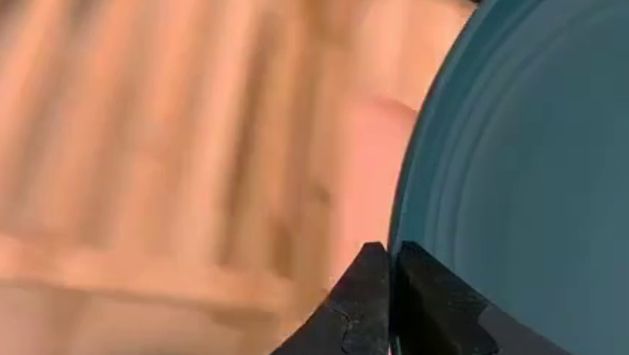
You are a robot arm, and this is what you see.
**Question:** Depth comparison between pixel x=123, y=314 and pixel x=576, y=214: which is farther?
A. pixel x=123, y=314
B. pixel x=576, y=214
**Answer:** A. pixel x=123, y=314

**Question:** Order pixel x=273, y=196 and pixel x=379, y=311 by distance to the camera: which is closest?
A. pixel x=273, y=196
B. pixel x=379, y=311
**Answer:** B. pixel x=379, y=311

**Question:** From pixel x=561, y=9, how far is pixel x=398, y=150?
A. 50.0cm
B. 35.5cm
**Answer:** B. 35.5cm

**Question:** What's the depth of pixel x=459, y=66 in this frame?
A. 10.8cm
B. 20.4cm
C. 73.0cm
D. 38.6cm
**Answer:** A. 10.8cm

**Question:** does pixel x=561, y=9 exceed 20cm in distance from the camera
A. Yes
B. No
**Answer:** B. No

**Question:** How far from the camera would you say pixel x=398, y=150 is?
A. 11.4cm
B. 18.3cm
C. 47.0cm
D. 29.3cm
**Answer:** C. 47.0cm

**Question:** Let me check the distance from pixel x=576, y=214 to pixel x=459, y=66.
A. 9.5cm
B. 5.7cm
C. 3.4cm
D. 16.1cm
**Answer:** B. 5.7cm

